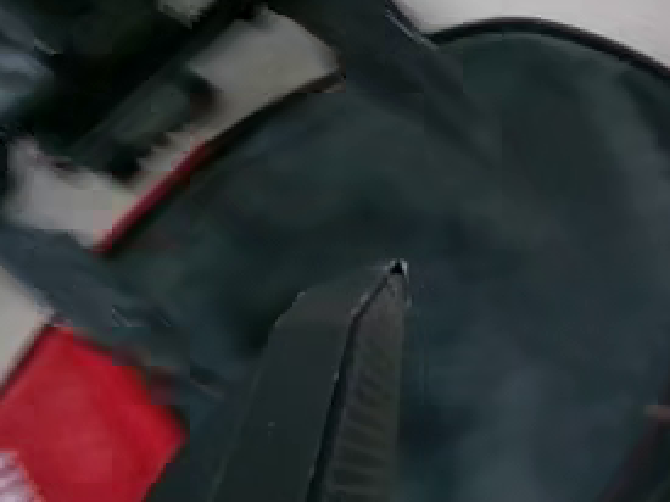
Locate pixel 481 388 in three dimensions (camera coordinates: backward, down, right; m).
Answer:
(-0.217, 0.031, 0.033)

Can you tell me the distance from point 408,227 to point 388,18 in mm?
53

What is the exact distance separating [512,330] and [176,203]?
0.337 feet

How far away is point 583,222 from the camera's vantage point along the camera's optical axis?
0.228m

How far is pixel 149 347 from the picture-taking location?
196 millimetres

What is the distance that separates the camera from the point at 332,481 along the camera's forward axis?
2.72 inches

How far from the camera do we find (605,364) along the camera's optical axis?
0.209 m

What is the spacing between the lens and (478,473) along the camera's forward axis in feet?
0.677

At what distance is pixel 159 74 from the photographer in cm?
23.5

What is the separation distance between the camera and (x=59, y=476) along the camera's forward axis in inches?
9.45

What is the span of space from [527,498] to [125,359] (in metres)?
0.086

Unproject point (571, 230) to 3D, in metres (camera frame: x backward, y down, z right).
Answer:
(-0.228, -0.005, 0.057)

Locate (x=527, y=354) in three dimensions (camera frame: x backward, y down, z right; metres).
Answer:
(-0.217, 0.024, 0.044)

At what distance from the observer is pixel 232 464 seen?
0.230 ft

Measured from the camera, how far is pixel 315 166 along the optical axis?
0.858ft
